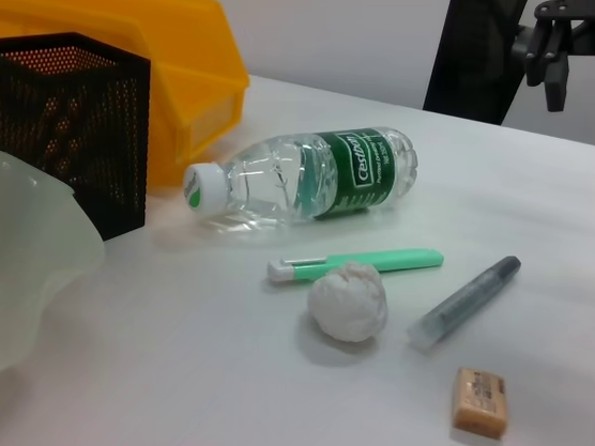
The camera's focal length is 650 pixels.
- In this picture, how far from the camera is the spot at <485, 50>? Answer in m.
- around 2.073 meters
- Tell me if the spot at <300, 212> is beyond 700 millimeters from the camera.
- no
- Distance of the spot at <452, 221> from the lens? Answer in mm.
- around 504 millimeters
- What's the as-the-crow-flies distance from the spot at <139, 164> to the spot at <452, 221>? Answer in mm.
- around 242 millimeters
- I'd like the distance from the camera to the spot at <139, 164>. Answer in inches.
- around 15.8 inches
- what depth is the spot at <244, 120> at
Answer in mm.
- around 653 millimeters
